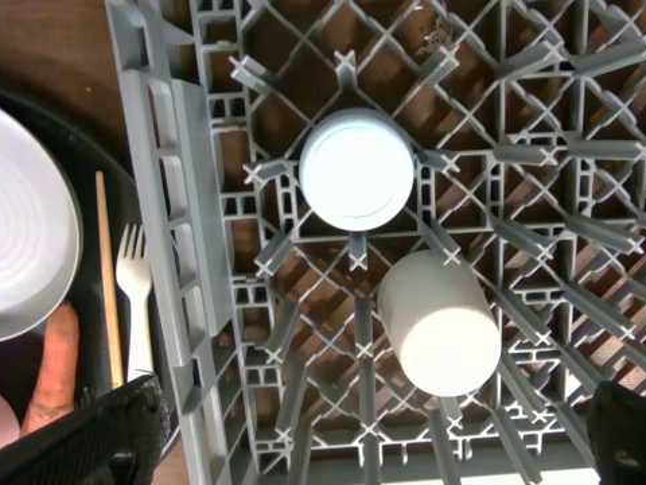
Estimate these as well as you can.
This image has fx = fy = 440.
Which is closer to the gripper's fingertips, the fork seen at [131, 264] or the carrot seen at [50, 404]?
=> fork
